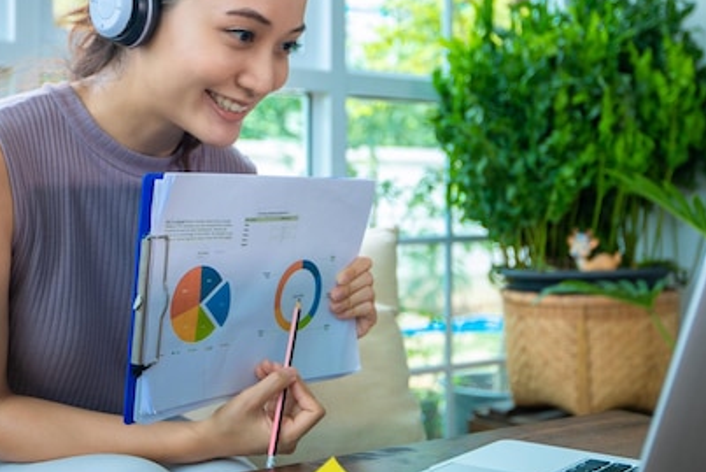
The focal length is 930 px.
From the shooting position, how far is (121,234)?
1.24 metres

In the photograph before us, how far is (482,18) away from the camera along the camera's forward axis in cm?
263

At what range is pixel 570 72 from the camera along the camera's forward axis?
2.56m

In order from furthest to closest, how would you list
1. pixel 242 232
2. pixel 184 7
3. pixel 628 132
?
1. pixel 628 132
2. pixel 184 7
3. pixel 242 232

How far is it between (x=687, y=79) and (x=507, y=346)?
89cm

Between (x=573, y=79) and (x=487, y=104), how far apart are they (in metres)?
0.24

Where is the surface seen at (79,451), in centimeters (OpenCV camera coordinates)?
(-31, 25, 107)

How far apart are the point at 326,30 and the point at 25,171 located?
1562 mm

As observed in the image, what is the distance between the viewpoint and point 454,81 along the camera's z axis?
264 centimetres

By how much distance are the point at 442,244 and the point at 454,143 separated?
1.47 feet

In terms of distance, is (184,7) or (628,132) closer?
(184,7)

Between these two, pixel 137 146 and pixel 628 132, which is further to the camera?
pixel 628 132

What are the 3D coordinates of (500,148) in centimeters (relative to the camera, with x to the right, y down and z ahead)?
(41, -24, 261)

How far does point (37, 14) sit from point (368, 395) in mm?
1072

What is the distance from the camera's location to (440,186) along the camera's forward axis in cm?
297

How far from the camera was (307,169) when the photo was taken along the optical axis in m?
2.66

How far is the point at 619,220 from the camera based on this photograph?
2.67 metres

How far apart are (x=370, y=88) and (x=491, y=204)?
0.48m

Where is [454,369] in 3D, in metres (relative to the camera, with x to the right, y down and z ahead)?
(0.32, 0.42, 3.00)

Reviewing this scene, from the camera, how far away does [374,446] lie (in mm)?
1729

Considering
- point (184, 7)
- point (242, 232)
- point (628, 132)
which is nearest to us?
point (242, 232)

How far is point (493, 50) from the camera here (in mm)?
2610

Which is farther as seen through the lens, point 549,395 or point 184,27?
point 549,395
